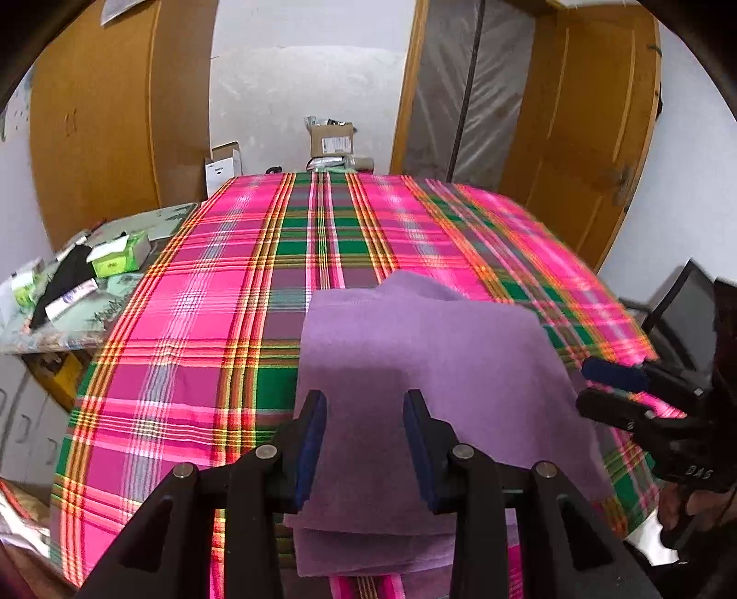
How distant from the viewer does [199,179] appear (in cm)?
106.0

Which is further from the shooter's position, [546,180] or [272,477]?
[546,180]

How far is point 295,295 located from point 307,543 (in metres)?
0.214

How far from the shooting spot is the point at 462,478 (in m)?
0.061

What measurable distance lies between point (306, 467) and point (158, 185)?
1.116 m

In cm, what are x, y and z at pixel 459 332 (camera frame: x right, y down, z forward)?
(6.6, 0.6, 19.2)

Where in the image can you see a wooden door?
(593, 138)

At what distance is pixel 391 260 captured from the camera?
0.333m

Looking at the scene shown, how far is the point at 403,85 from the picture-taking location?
3.252 ft

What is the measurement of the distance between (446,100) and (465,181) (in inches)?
22.54

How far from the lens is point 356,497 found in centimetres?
12.3

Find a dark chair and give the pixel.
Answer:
[681,300]

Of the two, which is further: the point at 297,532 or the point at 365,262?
the point at 365,262

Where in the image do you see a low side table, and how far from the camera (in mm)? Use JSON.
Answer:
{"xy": [152, 220], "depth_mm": 636}

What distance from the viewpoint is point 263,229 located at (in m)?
0.363

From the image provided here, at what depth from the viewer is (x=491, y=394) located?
0.543 ft

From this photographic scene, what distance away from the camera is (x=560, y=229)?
1088 mm

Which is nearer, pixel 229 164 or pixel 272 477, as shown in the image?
pixel 272 477

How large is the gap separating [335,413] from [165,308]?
21.4 cm

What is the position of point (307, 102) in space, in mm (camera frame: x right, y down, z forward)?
(-273, -1047, 1023)

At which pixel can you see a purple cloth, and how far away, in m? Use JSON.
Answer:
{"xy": [414, 359], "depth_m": 0.175}
